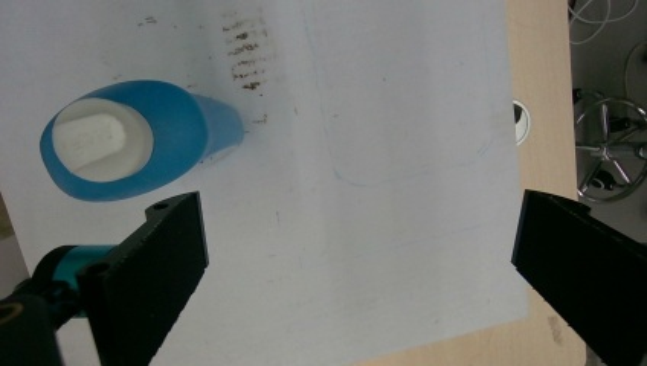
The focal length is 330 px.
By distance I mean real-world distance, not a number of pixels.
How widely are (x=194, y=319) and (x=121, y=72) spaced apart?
248 millimetres

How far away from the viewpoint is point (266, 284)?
1.123ft

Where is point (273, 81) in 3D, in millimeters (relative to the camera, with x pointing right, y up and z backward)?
(-47, 96, -315)

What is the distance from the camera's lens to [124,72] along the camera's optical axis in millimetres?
297

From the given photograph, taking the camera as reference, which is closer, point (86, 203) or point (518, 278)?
point (86, 203)

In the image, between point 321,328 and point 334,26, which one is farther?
point 321,328

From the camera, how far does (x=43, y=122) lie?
29.4 centimetres

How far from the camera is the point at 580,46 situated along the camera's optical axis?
3.619ft

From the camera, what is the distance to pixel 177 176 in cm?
16.6

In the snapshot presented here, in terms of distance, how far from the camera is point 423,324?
373 mm

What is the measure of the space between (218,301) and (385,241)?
0.600 ft

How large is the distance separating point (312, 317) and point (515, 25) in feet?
1.264

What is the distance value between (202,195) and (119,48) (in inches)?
5.92

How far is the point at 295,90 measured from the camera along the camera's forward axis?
1.046ft

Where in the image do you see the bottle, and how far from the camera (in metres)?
(130, 141), 0.125 metres

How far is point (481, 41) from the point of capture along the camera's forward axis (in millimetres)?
336

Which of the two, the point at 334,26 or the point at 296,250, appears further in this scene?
the point at 296,250

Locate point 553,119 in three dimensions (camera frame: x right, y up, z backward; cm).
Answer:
(26.6, 7.3, -38.0)
